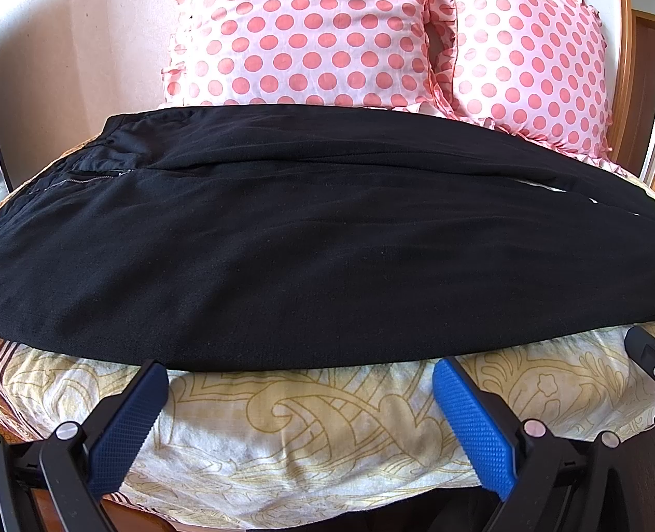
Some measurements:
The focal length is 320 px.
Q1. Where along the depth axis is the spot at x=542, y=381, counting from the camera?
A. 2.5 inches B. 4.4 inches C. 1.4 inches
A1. B. 4.4 inches

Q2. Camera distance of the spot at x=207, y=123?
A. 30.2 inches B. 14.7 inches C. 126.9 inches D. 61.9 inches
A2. B. 14.7 inches

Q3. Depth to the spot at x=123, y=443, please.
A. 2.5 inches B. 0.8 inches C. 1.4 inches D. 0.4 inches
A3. A. 2.5 inches

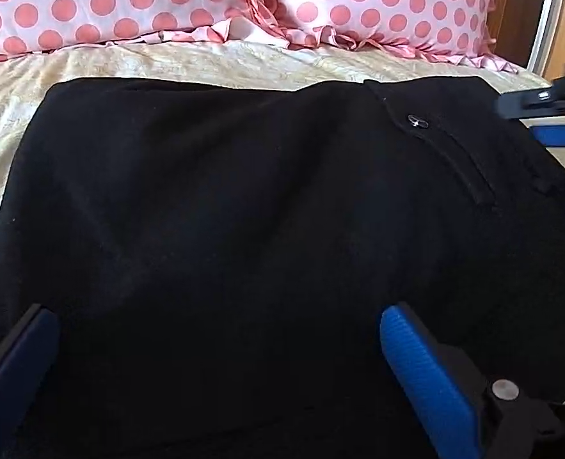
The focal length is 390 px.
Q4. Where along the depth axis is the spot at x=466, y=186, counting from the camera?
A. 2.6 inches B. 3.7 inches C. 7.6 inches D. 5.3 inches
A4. C. 7.6 inches

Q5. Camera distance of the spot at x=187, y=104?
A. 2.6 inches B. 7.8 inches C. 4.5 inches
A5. B. 7.8 inches

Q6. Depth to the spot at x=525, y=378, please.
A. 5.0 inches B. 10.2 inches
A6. A. 5.0 inches

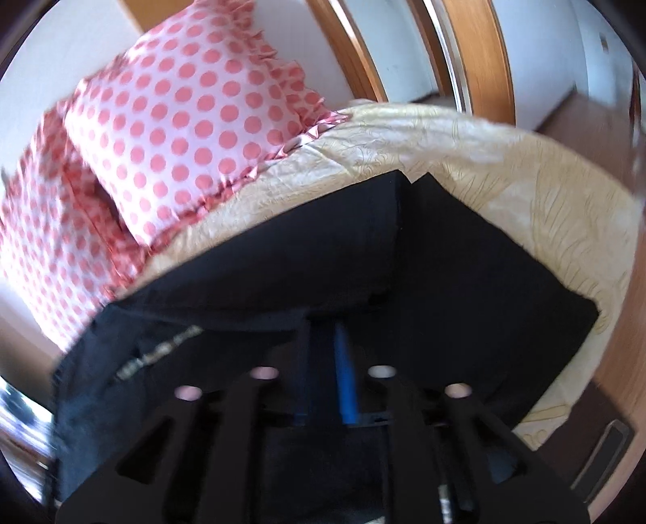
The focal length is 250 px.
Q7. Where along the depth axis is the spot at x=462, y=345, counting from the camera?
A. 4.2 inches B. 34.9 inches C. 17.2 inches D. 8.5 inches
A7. A. 4.2 inches

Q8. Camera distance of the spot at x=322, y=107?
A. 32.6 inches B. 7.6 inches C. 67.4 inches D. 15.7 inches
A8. D. 15.7 inches

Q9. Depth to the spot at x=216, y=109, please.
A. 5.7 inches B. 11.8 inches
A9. B. 11.8 inches

